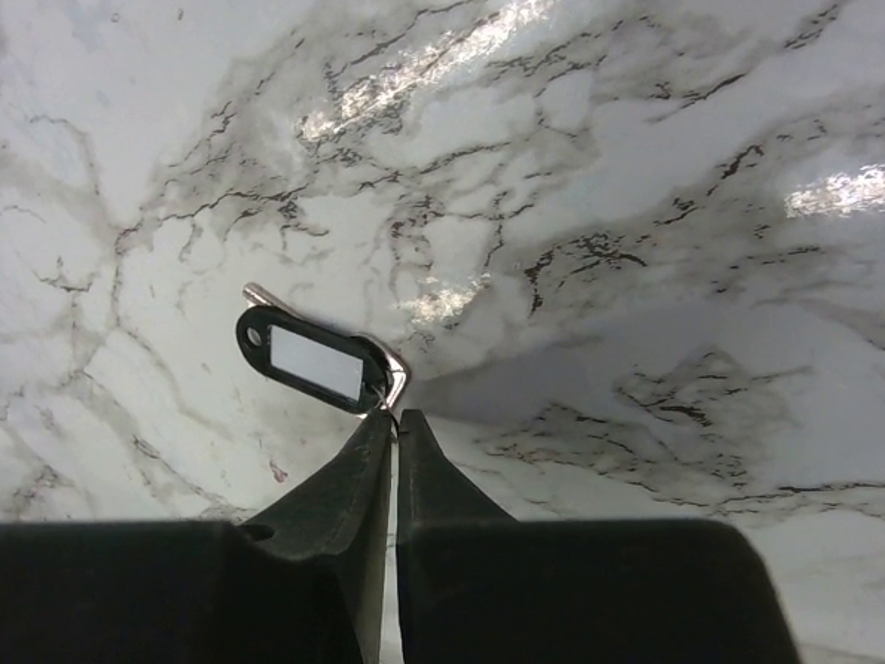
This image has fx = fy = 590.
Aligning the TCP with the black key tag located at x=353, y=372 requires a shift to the left.
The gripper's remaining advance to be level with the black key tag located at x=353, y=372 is 1.5 cm.
